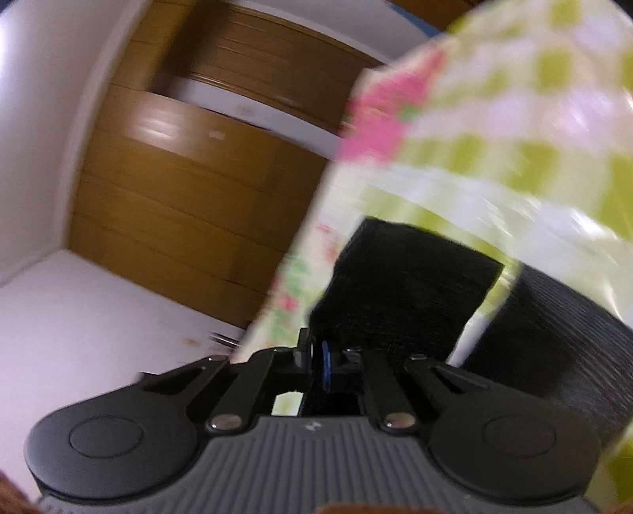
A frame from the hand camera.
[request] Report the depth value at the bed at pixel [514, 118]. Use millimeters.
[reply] It's 222 mm away.
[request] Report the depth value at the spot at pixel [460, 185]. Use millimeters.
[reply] It's 292 mm away.
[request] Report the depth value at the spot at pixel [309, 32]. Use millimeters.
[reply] It's 2202 mm away.
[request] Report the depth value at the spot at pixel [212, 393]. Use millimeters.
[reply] It's 72 mm away.
